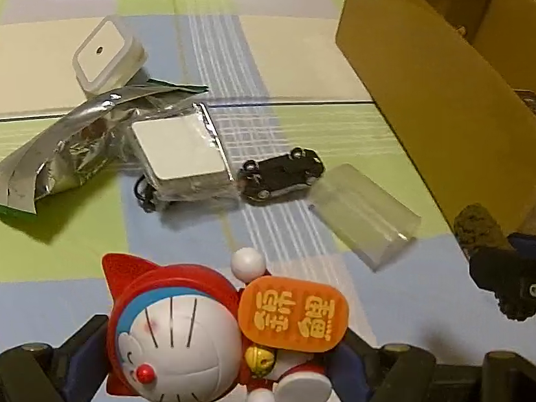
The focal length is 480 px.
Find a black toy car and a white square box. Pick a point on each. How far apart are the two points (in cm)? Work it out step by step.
Black toy car: pixel (283, 175), depth ≈ 36.7 cm
White square box: pixel (183, 154), depth ≈ 34.0 cm
Difference across the image ≈ 7.6 cm
Depth difference = 36.7 - 34.0 = 2.7 cm
Total distance = sqrt(difference across the image^2 + depth difference^2) = sqrt(7.6^2 + 2.7^2) = 8.1 cm
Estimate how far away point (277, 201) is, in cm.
37.3
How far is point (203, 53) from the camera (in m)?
0.497
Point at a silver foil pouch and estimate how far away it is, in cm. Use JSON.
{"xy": [57, 151], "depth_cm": 31.3}
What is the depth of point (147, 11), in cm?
54.5
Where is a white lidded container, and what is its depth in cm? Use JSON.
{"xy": [109, 57], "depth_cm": 40.5}
